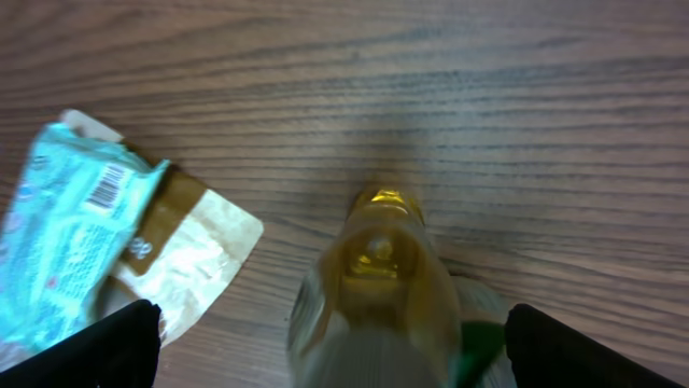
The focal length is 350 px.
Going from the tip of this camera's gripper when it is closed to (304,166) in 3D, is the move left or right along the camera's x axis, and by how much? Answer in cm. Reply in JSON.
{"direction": "left", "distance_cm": 2.2}

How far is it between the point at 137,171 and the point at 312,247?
0.366ft

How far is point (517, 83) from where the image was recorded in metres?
0.191

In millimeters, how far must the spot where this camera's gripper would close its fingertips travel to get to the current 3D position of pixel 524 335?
47

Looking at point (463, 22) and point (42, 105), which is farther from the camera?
point (42, 105)

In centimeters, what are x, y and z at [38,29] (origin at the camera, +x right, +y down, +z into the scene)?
(-20.2, -10.8, 23.0)

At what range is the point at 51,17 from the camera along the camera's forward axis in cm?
22.8

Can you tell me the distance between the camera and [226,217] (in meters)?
0.219

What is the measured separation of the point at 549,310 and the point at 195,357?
0.750 feet

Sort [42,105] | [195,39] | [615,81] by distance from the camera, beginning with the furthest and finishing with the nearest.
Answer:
[42,105] > [195,39] > [615,81]

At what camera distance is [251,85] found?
0.699 feet

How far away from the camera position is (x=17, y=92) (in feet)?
0.779

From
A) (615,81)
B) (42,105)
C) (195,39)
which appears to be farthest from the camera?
(42,105)

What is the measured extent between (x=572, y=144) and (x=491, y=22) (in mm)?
81

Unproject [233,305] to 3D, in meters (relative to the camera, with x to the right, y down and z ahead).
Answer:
(-0.071, 0.075, 0.230)

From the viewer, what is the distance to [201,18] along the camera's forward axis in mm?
213

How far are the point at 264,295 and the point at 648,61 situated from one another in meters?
0.254

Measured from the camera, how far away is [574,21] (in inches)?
7.24

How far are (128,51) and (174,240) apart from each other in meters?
0.126

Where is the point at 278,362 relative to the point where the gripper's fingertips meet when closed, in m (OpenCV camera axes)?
(-0.041, 0.078, 0.134)

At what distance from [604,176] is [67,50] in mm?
339

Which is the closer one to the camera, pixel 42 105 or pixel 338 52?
pixel 338 52

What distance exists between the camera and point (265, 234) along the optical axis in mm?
221

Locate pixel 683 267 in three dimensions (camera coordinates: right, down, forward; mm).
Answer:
(186, 41, 188)

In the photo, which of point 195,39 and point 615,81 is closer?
point 615,81

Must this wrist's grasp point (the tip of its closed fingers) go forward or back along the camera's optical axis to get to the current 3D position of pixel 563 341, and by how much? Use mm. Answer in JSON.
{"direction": "back", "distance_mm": 23}

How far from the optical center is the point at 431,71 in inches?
7.76
